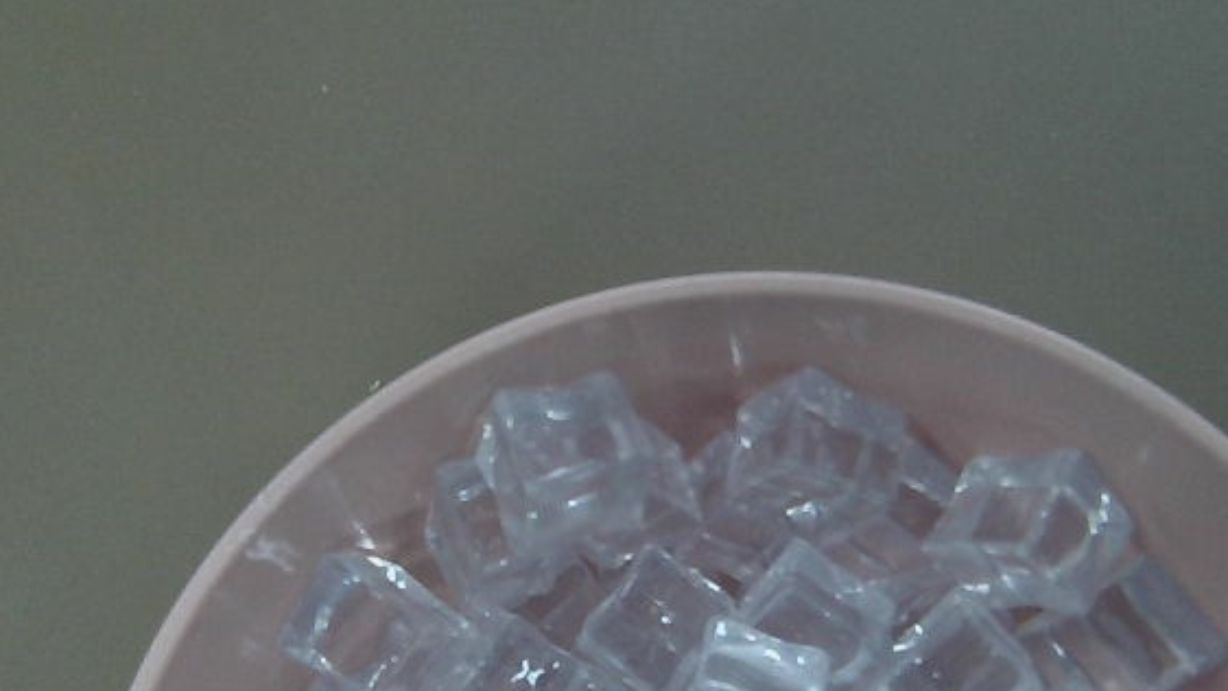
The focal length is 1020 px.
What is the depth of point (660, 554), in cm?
18.9
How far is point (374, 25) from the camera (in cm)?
26.2
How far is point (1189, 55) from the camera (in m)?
0.253
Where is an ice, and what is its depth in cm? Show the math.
Pixel: (1032, 528)
Endpoints: (999, 597), (1074, 451)
Size in the image = √((1074 − 999)² + (597 − 451)²) = 164 px
Physical size ≈ 2.9 cm
Depth = focal length × physical size ÷ size in the image = 1020 × 2.9 ÷ 164 = 18.0 cm
